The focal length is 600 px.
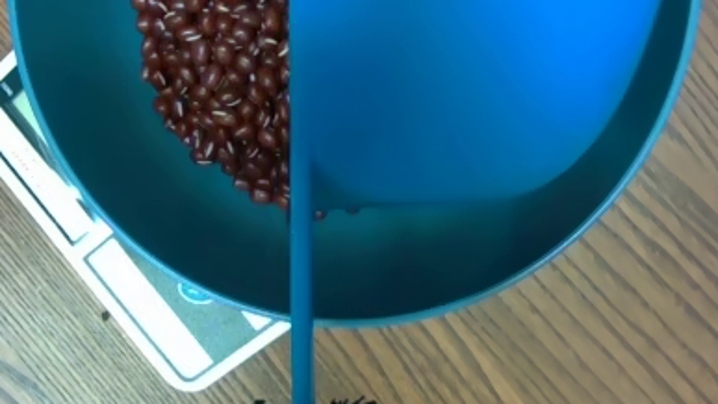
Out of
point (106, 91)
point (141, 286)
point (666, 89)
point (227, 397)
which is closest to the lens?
point (666, 89)

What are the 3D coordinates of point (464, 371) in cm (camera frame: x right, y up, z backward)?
(4.5, -7.3, -25.9)

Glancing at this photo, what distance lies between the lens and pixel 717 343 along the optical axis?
259 mm

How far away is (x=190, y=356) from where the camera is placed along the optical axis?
23.9 centimetres

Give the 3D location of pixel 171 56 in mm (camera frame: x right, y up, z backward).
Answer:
(-60, 46, -189)

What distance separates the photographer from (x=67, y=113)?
0.15 metres

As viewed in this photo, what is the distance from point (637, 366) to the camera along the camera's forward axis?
0.26 metres

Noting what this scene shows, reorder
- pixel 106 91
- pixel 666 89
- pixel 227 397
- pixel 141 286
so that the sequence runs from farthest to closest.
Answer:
pixel 227 397, pixel 141 286, pixel 106 91, pixel 666 89

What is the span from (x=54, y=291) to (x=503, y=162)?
19.6 centimetres

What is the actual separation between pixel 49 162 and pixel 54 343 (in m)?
0.08

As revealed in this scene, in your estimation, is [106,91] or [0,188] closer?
[106,91]

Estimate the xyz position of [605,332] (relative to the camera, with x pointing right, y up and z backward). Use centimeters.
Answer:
(10.4, -5.5, -25.8)

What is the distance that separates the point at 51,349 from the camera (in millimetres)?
255

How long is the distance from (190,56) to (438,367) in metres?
0.16

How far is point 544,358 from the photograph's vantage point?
0.26 m

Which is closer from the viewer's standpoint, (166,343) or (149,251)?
(149,251)

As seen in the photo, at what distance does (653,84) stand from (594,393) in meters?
0.16

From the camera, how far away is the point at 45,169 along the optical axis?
23.2 cm

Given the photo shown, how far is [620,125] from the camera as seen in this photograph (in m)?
0.16

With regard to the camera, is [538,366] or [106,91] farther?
[538,366]

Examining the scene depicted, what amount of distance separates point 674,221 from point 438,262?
132mm

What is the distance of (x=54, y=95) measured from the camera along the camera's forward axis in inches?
6.01

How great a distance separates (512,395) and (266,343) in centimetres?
10.9
